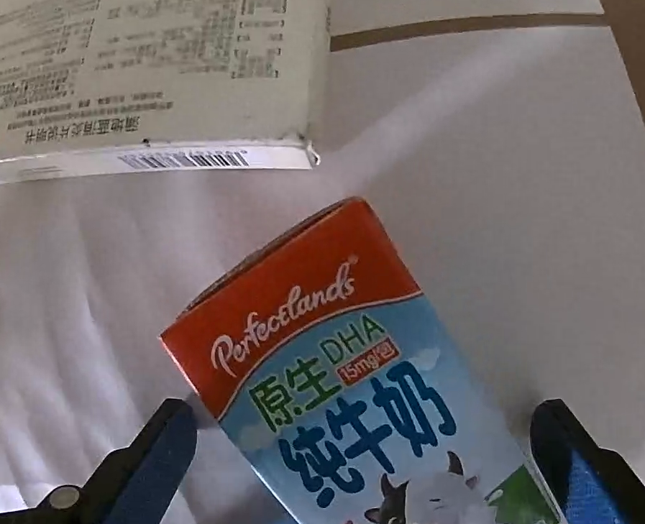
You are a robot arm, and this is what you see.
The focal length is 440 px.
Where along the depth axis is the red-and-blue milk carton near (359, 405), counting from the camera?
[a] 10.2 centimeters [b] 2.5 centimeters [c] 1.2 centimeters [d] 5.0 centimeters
a
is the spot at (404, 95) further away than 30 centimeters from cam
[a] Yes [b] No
b
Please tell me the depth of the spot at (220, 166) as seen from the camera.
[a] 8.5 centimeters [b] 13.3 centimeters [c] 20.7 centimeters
b
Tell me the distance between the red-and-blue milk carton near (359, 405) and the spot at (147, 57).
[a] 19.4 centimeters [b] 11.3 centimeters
b
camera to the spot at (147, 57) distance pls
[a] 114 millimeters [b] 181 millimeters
a
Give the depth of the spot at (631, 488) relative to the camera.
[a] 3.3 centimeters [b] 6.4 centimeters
b
